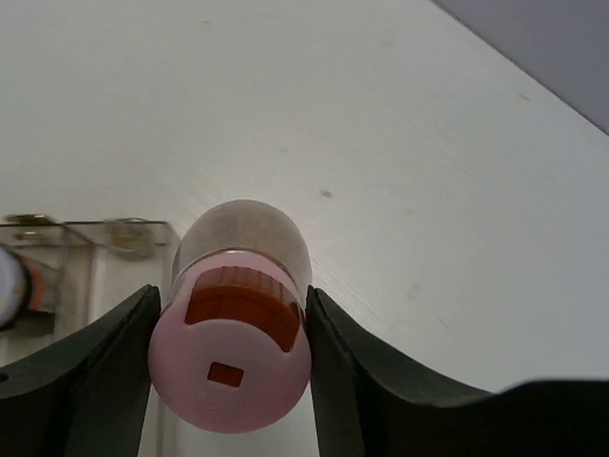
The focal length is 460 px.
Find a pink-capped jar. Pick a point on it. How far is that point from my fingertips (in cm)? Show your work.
Where the fingertips would meet: pixel (233, 298), depth: about 14.9 cm
Pink-capped jar: pixel (231, 361), depth: about 11.9 cm
Forward = object depth - fingertip depth = 11.9 - 14.9 = -3.0 cm
Right of the fingertips: about 0.1 cm
Down from the fingertips: about 1.3 cm
Total distance = sqrt(forward^2 + right^2 + down^2) = sqrt((-3.0)^2 + 0.1^2 + 1.3^2) = 3.3 cm
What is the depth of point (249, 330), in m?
0.117
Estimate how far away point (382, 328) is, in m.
0.377
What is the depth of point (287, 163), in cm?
41.0
